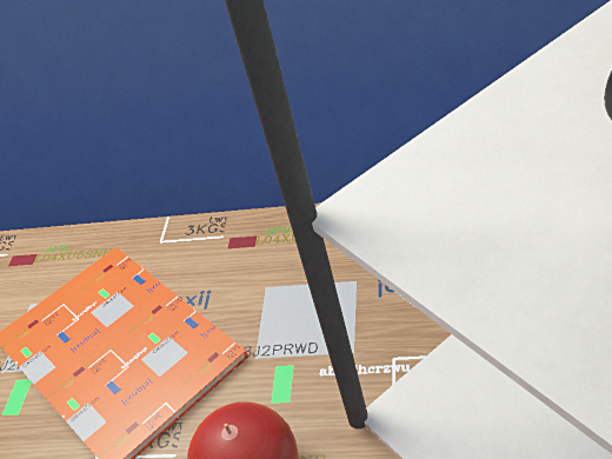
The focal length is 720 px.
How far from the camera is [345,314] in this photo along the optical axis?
64.3 centimetres

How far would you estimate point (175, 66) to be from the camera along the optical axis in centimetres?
84.4

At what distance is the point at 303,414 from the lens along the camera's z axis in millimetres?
580

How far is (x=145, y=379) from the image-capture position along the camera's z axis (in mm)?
623

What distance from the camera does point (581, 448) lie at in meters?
0.507

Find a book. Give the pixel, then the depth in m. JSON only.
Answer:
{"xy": [119, 357], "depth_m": 0.646}

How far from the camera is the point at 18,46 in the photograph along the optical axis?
0.843 m

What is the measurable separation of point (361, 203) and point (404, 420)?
22.0 cm

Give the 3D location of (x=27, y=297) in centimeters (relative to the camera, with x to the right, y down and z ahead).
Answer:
(-28.1, 6.9, 73.9)

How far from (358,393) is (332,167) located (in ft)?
1.485

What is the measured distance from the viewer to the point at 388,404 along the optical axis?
0.563m

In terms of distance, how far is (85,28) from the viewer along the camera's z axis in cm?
81.9

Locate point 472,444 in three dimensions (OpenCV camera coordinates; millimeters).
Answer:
(123, 159, 526)
